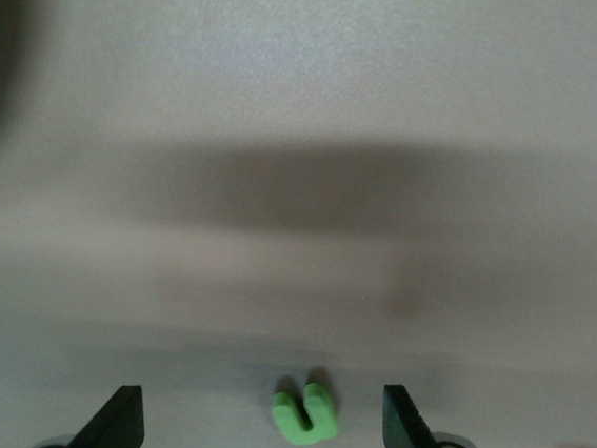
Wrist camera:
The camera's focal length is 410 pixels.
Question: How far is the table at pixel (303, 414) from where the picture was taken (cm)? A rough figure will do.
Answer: I'd say 17 cm.

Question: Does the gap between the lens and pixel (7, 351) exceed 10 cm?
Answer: yep

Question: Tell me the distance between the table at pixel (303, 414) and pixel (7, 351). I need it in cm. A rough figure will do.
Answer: ~13 cm

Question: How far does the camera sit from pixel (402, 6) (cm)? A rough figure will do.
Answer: It's roughly 12 cm from the lens.

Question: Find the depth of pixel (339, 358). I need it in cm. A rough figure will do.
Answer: Somewhere near 16 cm.

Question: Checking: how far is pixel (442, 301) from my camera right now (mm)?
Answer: Looks like 153 mm.

